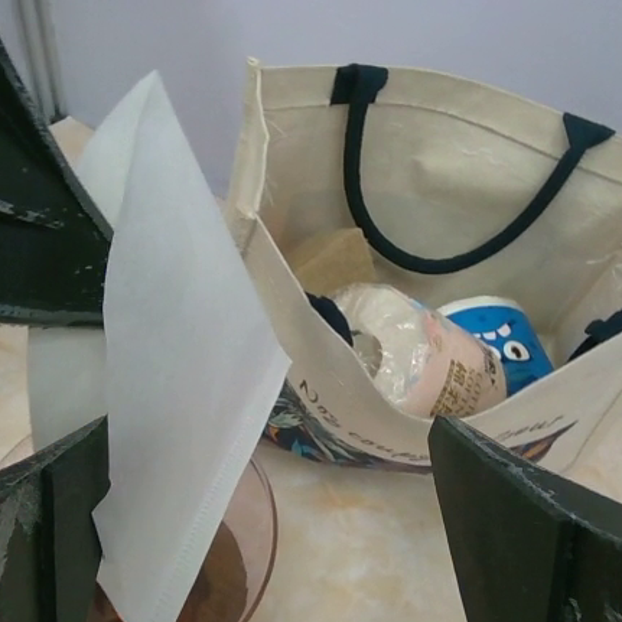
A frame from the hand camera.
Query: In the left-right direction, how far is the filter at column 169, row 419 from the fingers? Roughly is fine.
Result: 1 inch to the left
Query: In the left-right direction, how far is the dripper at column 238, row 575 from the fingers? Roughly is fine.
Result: 1 inch to the left
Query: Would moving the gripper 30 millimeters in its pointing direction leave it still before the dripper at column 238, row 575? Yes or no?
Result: No
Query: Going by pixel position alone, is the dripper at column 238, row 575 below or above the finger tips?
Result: Below
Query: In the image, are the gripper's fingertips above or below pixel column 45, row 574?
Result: Above
